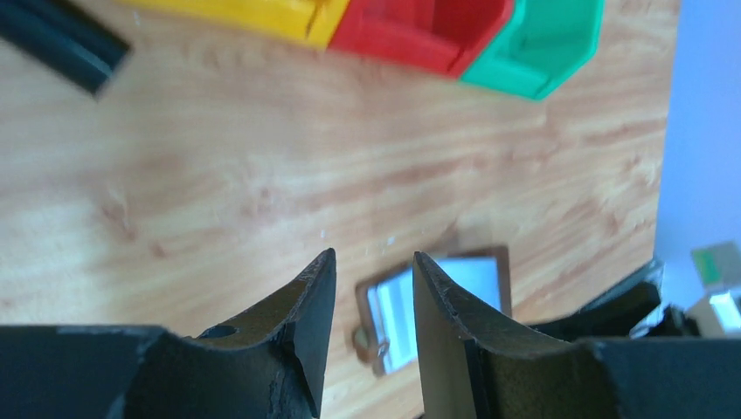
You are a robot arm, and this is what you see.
Measured at the fingertips, my distance to the yellow bin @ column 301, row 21 is 162 mm.
